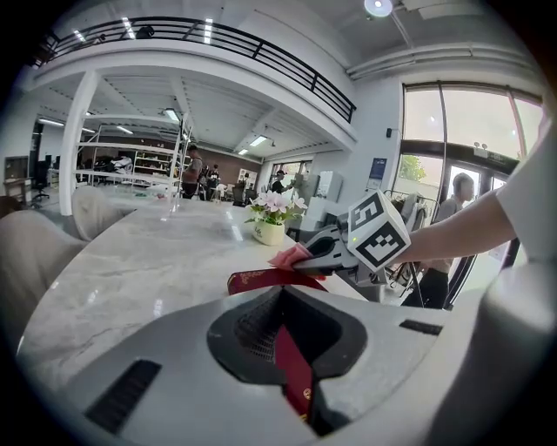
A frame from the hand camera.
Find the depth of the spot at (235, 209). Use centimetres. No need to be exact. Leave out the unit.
89
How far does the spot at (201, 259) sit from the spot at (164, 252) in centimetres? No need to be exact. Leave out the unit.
10
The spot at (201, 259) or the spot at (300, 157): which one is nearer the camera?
spot at (201, 259)
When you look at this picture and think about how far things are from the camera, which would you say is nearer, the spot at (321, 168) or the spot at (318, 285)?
spot at (318, 285)
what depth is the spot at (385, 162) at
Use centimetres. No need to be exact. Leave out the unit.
207
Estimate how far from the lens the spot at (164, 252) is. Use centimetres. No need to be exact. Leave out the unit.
25
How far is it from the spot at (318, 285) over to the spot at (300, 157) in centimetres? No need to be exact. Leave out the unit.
473
